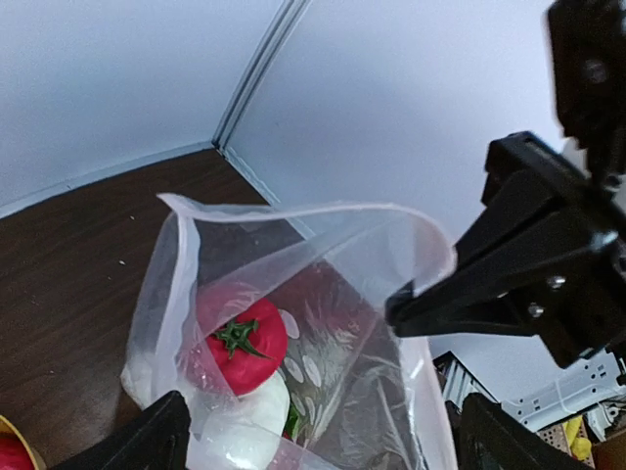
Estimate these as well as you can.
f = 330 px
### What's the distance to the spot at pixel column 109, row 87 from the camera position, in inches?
The camera sees the spot at pixel column 109, row 87 at a depth of 14.6 inches.

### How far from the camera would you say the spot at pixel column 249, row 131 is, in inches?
From where the picture was taken, the spot at pixel column 249, row 131 is about 27.5 inches away.

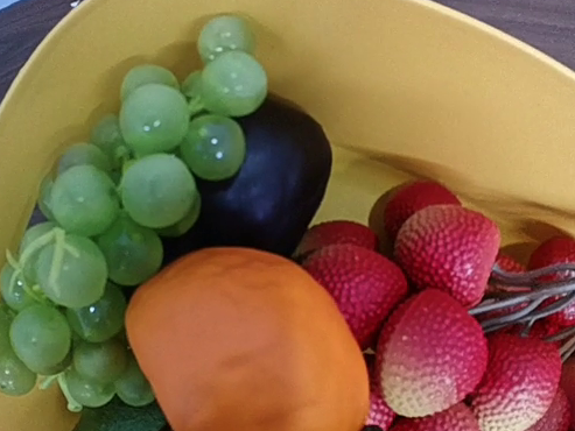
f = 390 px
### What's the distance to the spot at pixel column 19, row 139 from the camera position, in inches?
The camera sees the spot at pixel column 19, row 139 at a depth of 3.8 inches.

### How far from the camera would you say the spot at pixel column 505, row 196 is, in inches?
From where the picture was taken, the spot at pixel column 505, row 196 is about 5.7 inches away.

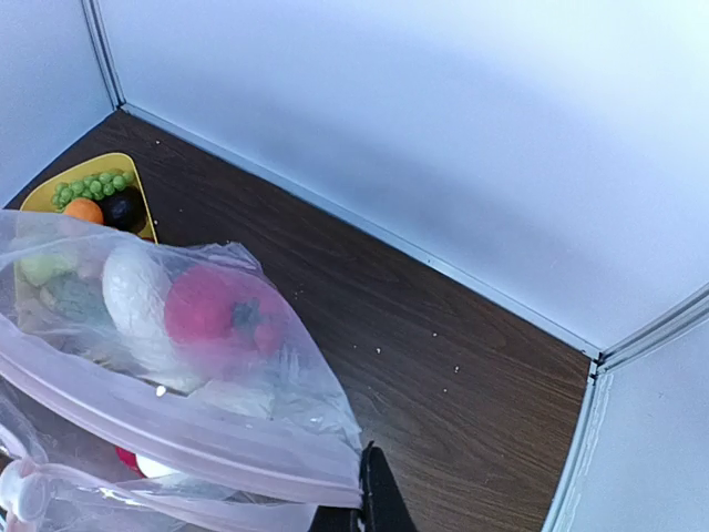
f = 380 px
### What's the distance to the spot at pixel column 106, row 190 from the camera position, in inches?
The camera sees the spot at pixel column 106, row 190 at a depth of 17.9 inches.

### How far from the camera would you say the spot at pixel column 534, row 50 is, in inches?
From where the picture was taken, the spot at pixel column 534, row 50 is about 12.1 inches away.

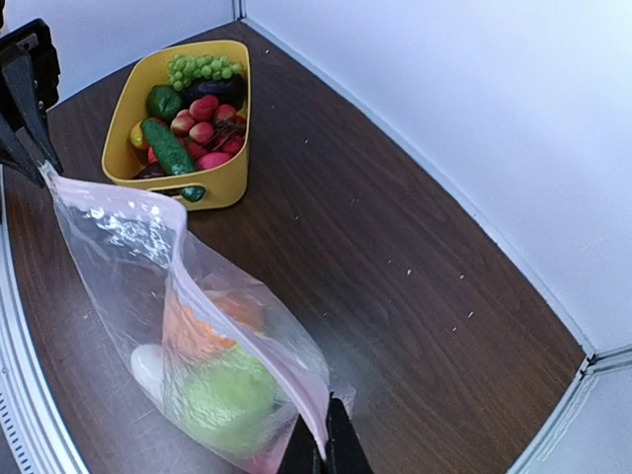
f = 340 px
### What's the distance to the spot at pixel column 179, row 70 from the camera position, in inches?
The camera sees the spot at pixel column 179, row 70 at a depth of 20.0 inches.

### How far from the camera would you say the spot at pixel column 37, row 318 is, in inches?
From where the picture was taken, the spot at pixel column 37, row 318 is about 14.8 inches away.

